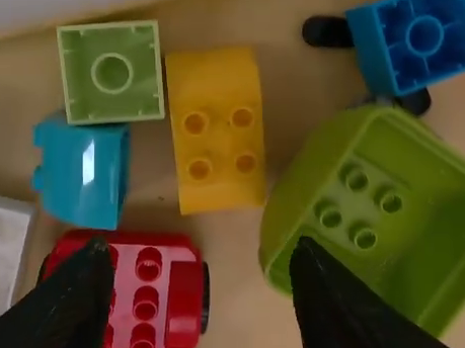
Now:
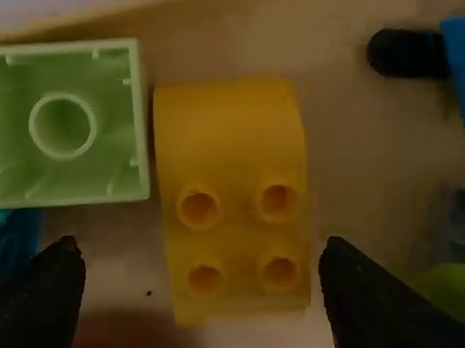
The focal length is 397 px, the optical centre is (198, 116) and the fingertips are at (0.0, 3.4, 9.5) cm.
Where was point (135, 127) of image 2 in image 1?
[156, 74]
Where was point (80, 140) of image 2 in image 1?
[122, 82]
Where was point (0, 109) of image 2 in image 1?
[73, 63]
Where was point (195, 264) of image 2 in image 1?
[193, 160]
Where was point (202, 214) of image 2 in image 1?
[196, 127]
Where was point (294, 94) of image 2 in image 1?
[254, 57]
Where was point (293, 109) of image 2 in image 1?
[252, 64]
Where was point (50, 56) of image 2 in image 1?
[105, 30]
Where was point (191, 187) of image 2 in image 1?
[190, 111]
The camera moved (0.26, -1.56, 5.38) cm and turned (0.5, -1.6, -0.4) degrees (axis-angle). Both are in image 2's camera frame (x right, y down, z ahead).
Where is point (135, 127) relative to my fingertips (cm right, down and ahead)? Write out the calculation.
In image 1: (156, 74)
Lens distortion: small
Corrected for the turn = (156, 74) rotated by (-0.5, 1.6, 0.4) degrees = (167, 77)
Shift in y = 77 - 127 = -50 px
Pixels from centre = 77 - 116 = -39 px
Depth = (focal length · move down - pixels from centre · move ahead) / shift = (397 · (-1.56) - (-39) · 5.38) / (-50) = (-619.32 - (-209.82)) / (-50) = -409.5 / (-50) = 8.2 cm
Right of the camera = (x - centre x) · depth / focal length = (135 - 198) · 8.2 / 397 = -1.3 cm
Down from the camera = (y - centre y) · depth / focal length = (127 - 116) · 8.2 / 397 = 0.2 cm
Offset = (right, down, depth) - fingertips = (-1.3, 0.2, 8.2) - (0.0, 3.4, 9.5) = (-1.3, -3.2, -1.3) cm
Would the fingertips close on that exact spot? no
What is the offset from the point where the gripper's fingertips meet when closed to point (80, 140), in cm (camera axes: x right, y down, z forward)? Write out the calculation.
In image 1: (122, 82)
Lens distortion: small
Corrected for the turn = (122, 82) rotated by (-0.5, 1.6, 0.4) degrees = (134, 85)
Shift in y = 85 - 140 = -55 px
Pixels from centre = 85 - 116 = -31 px
Depth = (focal length · move down - pixels from centre · move ahead) / shift = (397 · (-1.56) - (-31) · 5.38) / (-55) = (-619.32 - (-166.78)) / (-55) = -452.54 / (-55) = 8.2 cm
Right of the camera = (x - centre x) · depth / focal length = (80 - 198) · 8.2 / 397 = -2.4 cm
Down from the camera = (y - centre y) · depth / focal length = (140 - 116) · 8.2 / 397 = 0.5 cm
Offset = (right, down, depth) - fingertips = (-2.4, 0.5, 8.2) - (0.0, 3.4, 9.5) = (-2.4, -2.9, -1.3) cm
Would the fingertips close on that exact spot? no
